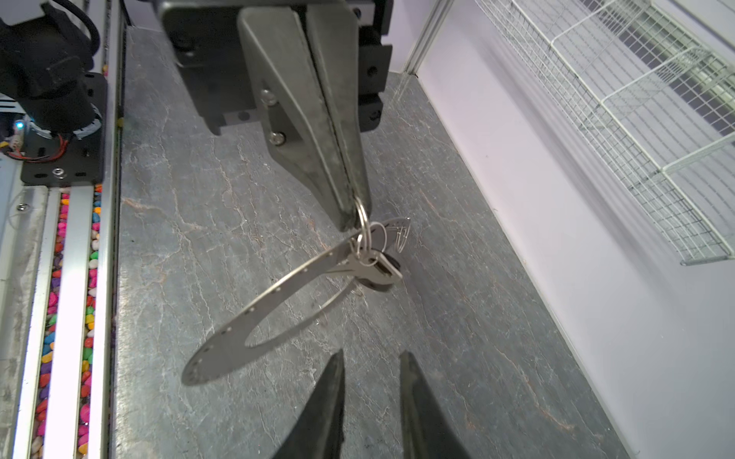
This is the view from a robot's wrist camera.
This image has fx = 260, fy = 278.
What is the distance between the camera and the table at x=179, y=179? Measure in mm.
391 mm

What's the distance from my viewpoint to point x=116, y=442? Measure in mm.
249 mm

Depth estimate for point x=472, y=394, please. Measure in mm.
407 mm

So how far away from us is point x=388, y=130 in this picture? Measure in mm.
646 mm

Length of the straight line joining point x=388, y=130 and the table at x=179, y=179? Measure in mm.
447 mm

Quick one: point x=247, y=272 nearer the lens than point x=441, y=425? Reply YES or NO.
NO

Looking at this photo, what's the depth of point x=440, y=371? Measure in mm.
404 mm

